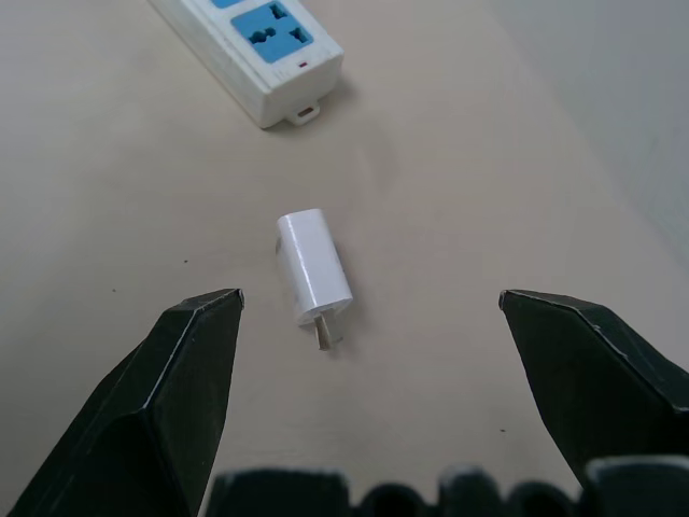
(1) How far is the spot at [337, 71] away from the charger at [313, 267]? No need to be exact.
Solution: 13cm
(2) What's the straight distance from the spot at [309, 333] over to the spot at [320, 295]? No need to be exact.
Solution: 3cm
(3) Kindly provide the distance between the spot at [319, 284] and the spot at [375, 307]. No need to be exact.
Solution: 5cm
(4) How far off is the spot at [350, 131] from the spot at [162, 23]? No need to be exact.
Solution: 13cm
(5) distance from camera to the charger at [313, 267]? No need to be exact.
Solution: 20cm
